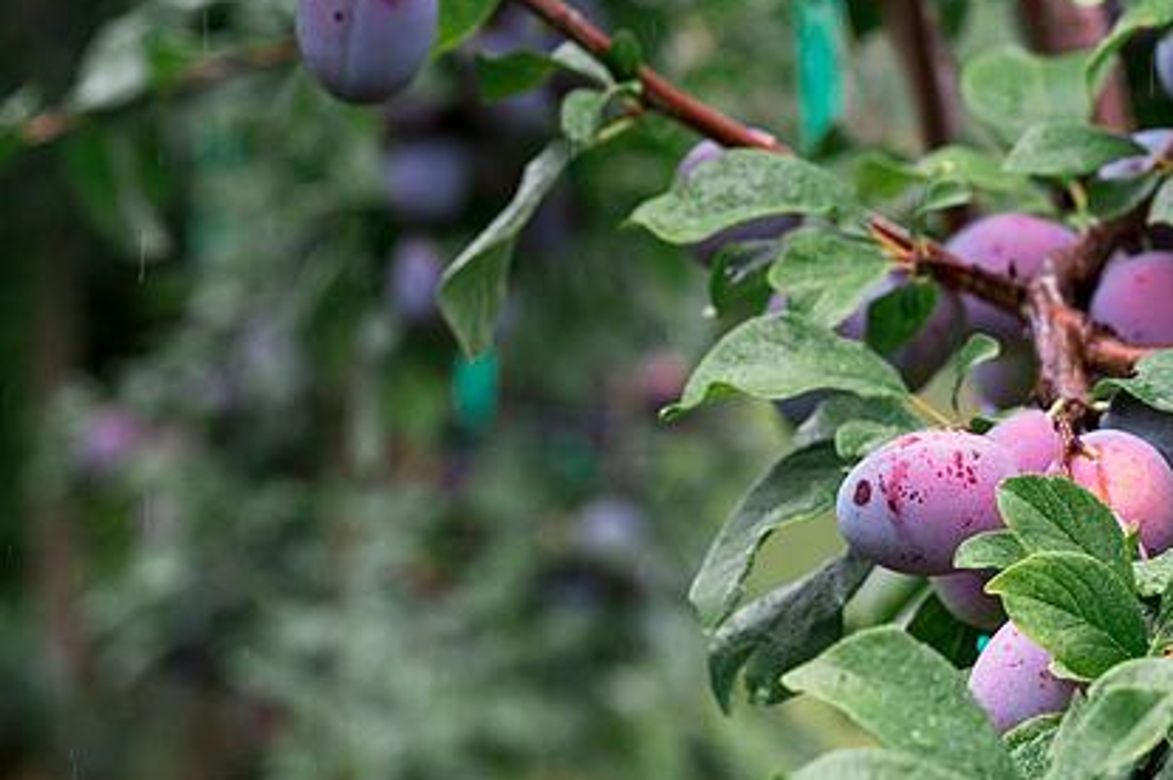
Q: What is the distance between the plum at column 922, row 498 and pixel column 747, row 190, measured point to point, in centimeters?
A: 20.9 cm.
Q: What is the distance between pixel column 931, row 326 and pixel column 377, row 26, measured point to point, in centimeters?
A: 20.5 cm.
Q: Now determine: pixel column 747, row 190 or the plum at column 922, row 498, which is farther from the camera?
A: Pixel column 747, row 190.
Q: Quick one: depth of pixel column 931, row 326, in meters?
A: 1.062 m.
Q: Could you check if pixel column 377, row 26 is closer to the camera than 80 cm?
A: No.
